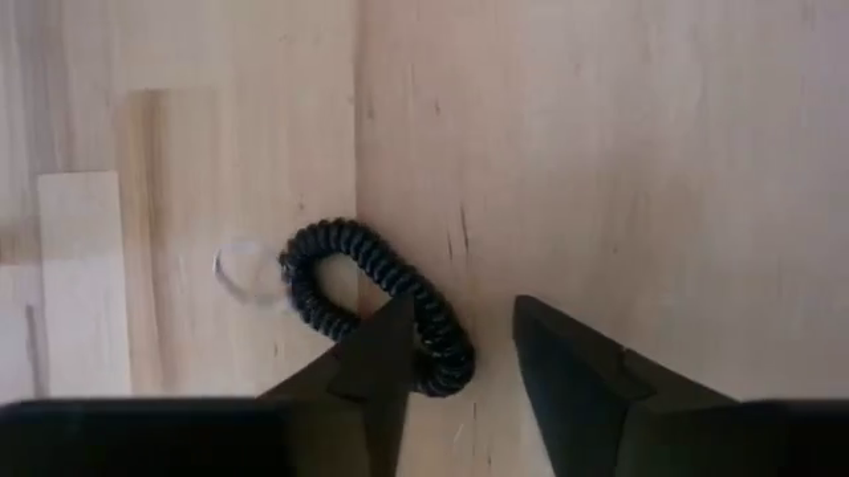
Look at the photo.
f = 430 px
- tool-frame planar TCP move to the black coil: 6 mm left, 8 mm down
